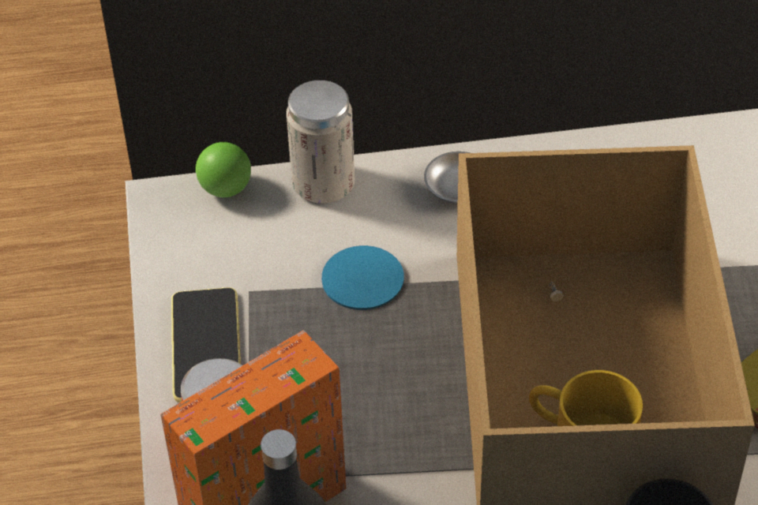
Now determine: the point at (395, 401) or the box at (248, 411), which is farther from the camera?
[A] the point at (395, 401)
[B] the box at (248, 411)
[A]
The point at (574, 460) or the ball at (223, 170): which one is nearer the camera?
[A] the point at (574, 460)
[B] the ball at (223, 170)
[A]
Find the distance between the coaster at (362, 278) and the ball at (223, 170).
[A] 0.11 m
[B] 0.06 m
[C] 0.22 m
[C]
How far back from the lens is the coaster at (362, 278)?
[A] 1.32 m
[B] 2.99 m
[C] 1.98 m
[C]
